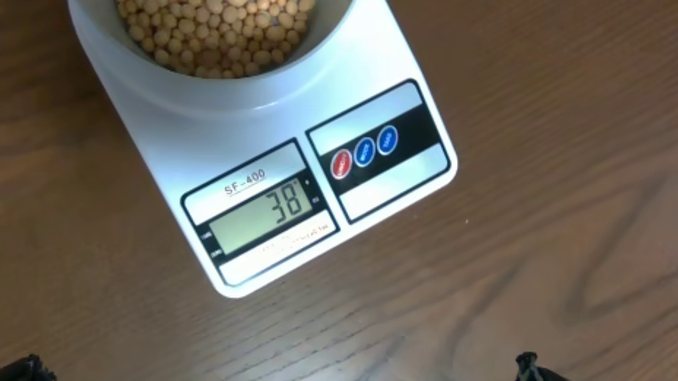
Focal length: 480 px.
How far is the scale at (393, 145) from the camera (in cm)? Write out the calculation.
Real size ≈ 15.2 cm
Opposite edges: (133, 140), (388, 4)
Apparent size = √((388 - 133)² + (140 - 4)²) = 289 px
Depth = focal length · real size / apparent size = 480 · 15.2 / 289 = 25.2 cm
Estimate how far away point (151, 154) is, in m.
0.235
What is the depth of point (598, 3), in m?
0.295
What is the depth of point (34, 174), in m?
0.249
